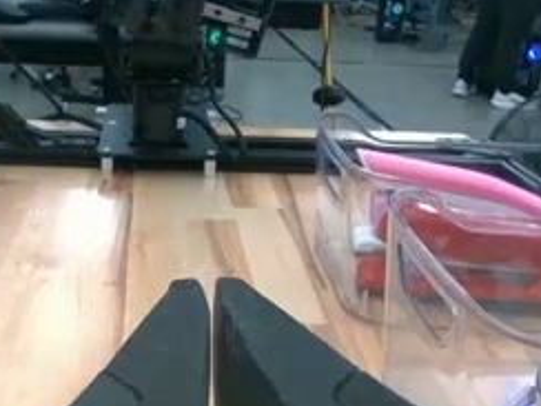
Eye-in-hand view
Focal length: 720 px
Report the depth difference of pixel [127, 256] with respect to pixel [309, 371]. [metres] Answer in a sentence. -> The camera's distance to pixel [127, 256] is greater than its distance to pixel [309, 371] by 0.480 meters.
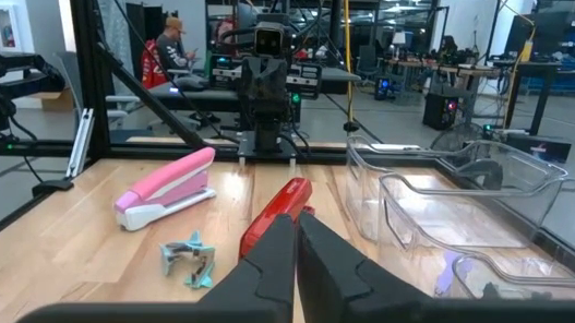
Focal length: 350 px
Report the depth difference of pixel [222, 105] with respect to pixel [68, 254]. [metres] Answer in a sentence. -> The camera's distance to pixel [222, 105] is greater than its distance to pixel [68, 254] by 0.865 meters.
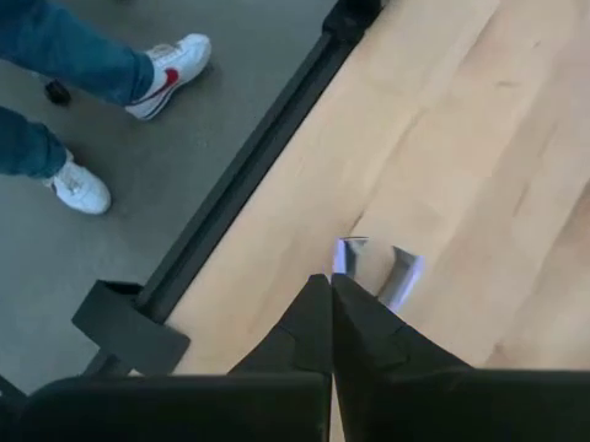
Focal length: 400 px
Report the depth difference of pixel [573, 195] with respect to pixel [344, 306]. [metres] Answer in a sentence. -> The camera's distance to pixel [573, 195] is greater than its distance to pixel [344, 306] by 0.132 meters.
